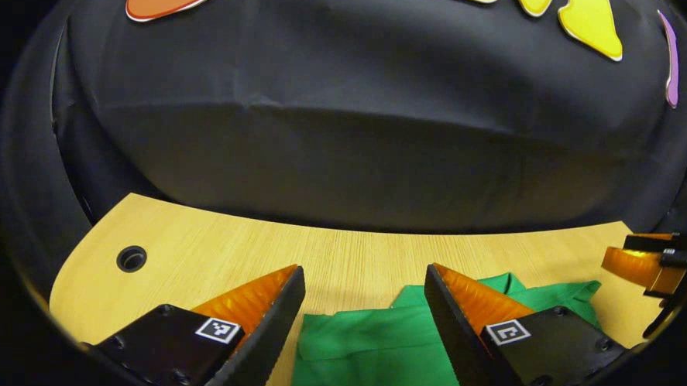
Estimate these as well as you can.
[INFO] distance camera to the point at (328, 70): 20.7 cm
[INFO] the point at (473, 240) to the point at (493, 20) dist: 31.3 cm
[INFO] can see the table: yes
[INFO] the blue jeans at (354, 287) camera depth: not visible
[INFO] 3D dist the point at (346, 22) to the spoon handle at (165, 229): spoon handle not found
